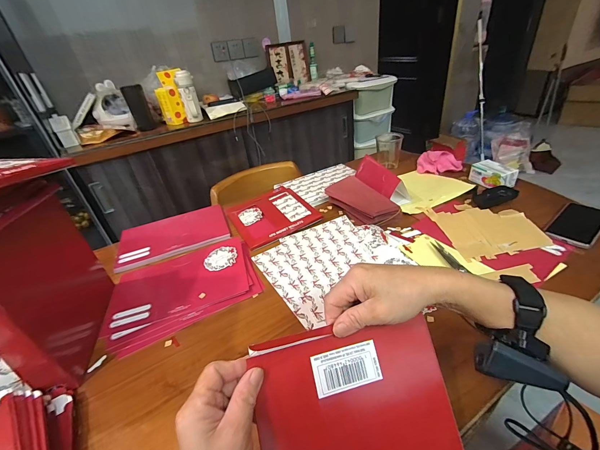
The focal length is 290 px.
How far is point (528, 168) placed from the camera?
1868mm

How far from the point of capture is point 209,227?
29.67 inches

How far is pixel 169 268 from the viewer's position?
2.073ft

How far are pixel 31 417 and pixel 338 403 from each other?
1.212 feet

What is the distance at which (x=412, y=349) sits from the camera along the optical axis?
305mm

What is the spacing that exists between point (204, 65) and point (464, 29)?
172.4 centimetres

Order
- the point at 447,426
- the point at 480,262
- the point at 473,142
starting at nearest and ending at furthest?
the point at 447,426, the point at 480,262, the point at 473,142

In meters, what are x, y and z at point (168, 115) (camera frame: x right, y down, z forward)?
(-0.575, -0.478, 1.282)

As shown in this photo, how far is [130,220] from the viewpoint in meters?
1.31

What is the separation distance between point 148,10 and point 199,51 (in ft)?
0.81

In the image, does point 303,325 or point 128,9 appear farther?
point 128,9

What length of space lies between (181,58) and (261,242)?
1.25 metres

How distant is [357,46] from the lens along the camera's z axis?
169.9 centimetres

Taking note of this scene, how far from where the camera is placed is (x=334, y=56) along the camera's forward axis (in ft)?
5.58

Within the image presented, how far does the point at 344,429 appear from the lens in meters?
0.29

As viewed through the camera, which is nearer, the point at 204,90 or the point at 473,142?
the point at 204,90

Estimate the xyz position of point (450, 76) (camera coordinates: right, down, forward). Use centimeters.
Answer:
(110.9, -109.4, 207.1)

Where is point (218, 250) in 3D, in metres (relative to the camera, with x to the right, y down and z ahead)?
(-0.179, 0.057, 0.640)

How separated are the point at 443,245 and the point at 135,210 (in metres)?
1.26

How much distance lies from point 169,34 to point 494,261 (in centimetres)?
161.7

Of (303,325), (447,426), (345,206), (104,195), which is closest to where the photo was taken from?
(447,426)

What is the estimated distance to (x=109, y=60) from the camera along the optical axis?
1309 millimetres

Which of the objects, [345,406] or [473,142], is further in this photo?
[473,142]
